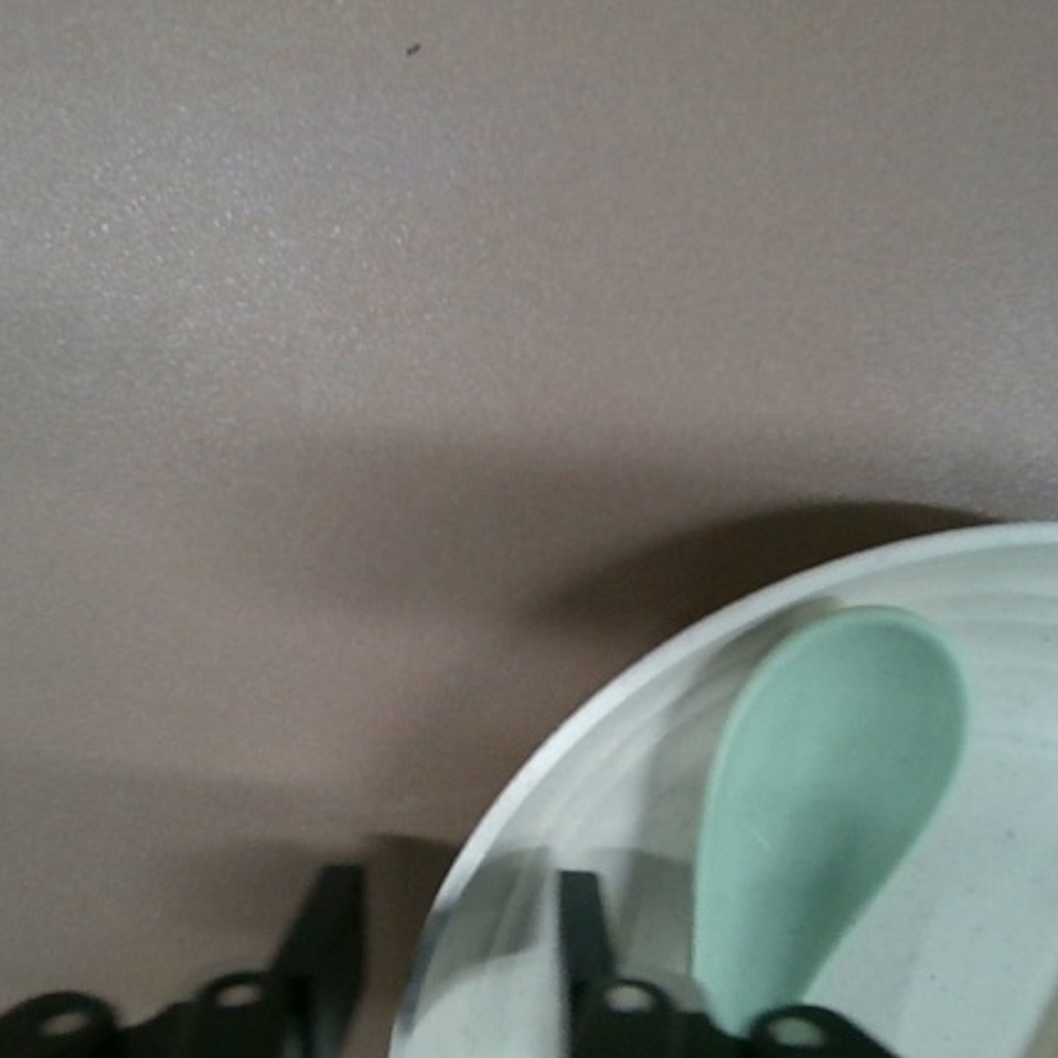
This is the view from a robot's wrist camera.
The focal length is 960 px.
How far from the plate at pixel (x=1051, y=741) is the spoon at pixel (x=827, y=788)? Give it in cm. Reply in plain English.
The direct distance between the spoon at pixel (x=827, y=788) and the plate at pixel (x=1051, y=741) works out to 4.2 cm.
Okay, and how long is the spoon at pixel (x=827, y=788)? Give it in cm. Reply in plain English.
The length of the spoon at pixel (x=827, y=788) is about 7.0 cm.
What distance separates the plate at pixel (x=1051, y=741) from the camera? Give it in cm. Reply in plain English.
From where the picture was taken, the plate at pixel (x=1051, y=741) is about 16.4 cm away.
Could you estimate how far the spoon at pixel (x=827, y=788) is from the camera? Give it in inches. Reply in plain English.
Measured from the camera, the spoon at pixel (x=827, y=788) is 6.2 in away.
